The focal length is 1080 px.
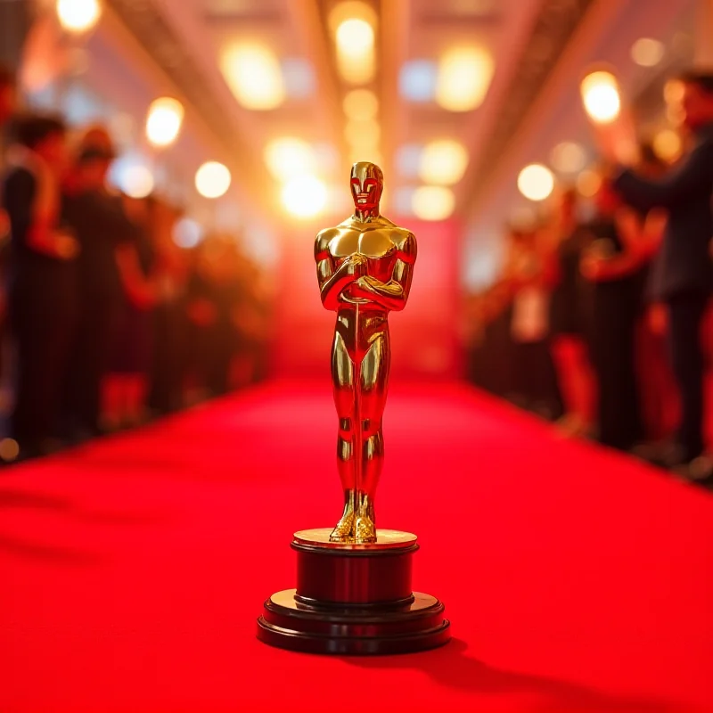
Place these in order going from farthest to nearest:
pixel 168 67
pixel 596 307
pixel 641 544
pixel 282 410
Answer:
1. pixel 168 67
2. pixel 282 410
3. pixel 596 307
4. pixel 641 544

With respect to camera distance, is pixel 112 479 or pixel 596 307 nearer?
pixel 112 479

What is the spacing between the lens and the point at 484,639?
1795 millimetres

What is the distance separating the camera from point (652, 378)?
648 centimetres

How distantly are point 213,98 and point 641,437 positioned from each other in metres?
13.2

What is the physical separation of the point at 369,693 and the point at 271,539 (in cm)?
132

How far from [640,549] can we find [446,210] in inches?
1010

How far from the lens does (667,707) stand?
4.79 ft

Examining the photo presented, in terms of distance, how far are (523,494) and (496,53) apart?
11.9 meters

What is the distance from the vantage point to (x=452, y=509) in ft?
11.3

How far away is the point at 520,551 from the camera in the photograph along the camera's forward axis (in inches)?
106

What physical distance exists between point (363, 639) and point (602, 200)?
4.90m

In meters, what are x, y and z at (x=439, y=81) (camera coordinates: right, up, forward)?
(1.25, 4.13, 16.22)

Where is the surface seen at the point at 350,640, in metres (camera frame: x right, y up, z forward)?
(-0.01, -0.43, 1.64)

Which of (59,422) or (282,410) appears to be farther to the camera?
(282,410)

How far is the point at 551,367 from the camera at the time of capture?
374 inches

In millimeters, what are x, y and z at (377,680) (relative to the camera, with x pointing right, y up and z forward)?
(30, -457, 1524)

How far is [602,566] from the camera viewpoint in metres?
2.52

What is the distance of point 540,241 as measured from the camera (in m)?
8.34

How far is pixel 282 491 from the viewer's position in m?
3.78

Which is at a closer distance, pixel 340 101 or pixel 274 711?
pixel 274 711

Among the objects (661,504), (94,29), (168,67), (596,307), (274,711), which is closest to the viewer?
(274,711)

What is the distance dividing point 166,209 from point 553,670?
7054mm
